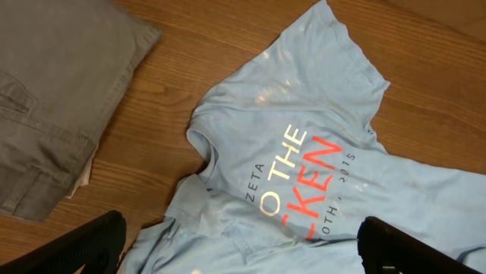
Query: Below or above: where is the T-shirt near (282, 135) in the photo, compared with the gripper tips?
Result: above
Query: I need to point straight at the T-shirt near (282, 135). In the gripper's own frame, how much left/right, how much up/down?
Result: 6.0cm right / 9.3cm down
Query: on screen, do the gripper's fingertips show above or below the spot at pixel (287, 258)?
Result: above
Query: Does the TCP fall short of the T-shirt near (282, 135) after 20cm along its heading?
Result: yes
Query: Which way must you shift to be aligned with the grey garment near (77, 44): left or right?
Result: left
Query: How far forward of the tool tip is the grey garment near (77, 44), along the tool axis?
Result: 21.0cm
